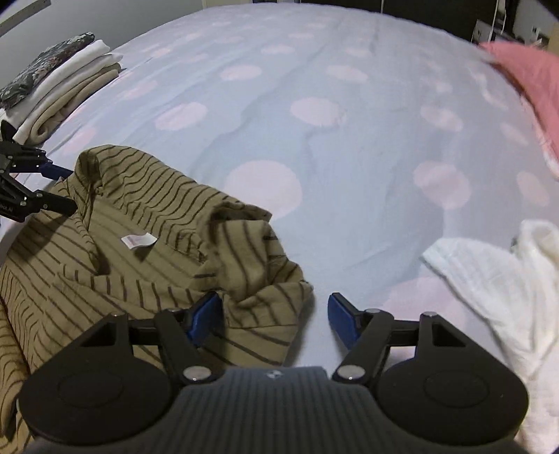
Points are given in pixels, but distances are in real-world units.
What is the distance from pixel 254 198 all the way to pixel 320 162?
0.075 meters

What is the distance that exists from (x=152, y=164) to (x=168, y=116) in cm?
12.2

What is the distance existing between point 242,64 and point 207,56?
0.118 meters

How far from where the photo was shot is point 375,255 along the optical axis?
187 millimetres

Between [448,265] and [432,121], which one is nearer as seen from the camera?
[448,265]

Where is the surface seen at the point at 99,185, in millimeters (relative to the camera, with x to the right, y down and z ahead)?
(-186, -50, 228)

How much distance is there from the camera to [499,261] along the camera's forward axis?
150mm

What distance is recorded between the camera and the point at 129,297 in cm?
15.0

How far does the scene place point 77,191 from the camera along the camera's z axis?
21.6 cm

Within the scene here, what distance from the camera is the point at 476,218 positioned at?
199 millimetres

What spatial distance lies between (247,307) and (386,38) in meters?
0.746

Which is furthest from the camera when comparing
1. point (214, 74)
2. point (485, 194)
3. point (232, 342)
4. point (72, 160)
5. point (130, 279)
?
point (214, 74)

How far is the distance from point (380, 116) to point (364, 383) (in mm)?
316

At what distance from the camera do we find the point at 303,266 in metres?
0.185

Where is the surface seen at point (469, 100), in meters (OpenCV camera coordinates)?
(0.349, -0.241, 0.333)

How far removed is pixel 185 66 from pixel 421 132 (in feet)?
1.434

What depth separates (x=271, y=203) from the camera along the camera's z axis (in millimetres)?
218

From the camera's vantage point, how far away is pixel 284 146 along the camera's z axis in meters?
0.257

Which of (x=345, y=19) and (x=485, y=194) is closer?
(x=485, y=194)

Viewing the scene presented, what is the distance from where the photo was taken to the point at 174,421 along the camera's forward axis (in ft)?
0.120

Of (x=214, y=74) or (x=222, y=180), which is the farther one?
(x=214, y=74)

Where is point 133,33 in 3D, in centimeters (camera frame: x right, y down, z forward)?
(-99.9, -140.3, 123.1)

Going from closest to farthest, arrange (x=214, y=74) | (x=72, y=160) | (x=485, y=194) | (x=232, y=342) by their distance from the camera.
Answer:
1. (x=232, y=342)
2. (x=485, y=194)
3. (x=72, y=160)
4. (x=214, y=74)
